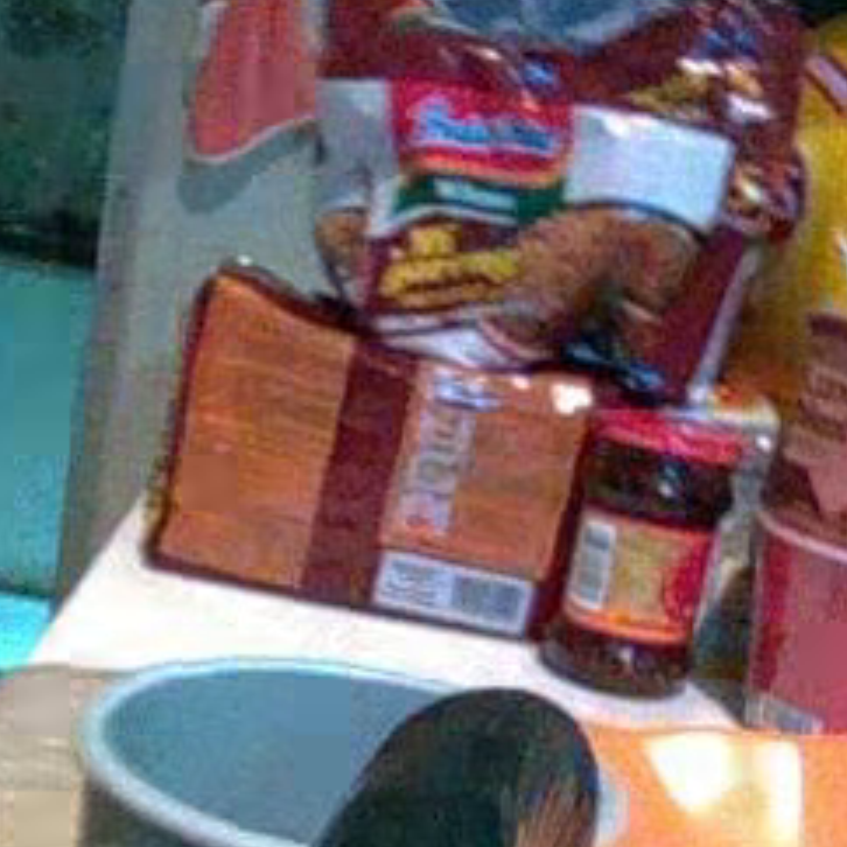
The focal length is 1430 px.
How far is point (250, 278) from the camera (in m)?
0.546
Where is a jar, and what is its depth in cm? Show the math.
Position in the image: (656, 474)
Endpoints: (606, 690), (673, 419)
Size in the image = √((673 − 606)² + (690 − 419)²) = 279 px
Actual size ≈ 10.7 cm
Depth = focal length × actual size ÷ size in the image = 1430 × 10.7 ÷ 279 = 54.8 cm
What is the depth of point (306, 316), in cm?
54.6
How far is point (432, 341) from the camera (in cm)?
55.0
